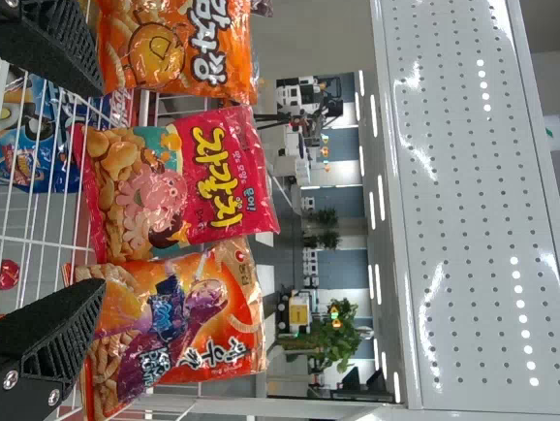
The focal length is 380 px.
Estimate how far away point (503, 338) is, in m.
0.421
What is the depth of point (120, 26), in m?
0.452
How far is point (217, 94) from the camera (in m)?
0.543
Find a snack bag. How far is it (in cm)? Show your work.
Location: (175, 38)
Endpoints: (99, 24), (249, 35)
Apparent size = sqrt((249 - 99)^2 + (35 - 24)^2) = 150 px
Actual size: about 20.3 cm
Depth = focal length * actual size / apparent size = 380 * 20.3 / 150 = 51.4 cm
